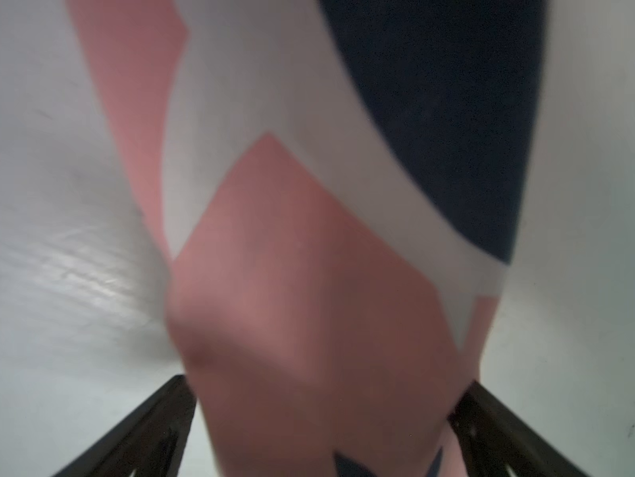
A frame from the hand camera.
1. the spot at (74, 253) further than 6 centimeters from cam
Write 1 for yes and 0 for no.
1
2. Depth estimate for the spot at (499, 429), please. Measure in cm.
6.8 centimeters
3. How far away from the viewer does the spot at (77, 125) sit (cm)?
7.6 centimeters
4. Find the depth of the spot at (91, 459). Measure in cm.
6.1 centimeters
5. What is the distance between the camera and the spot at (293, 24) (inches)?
3.4 inches
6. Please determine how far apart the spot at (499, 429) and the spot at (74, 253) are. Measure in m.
0.131 meters
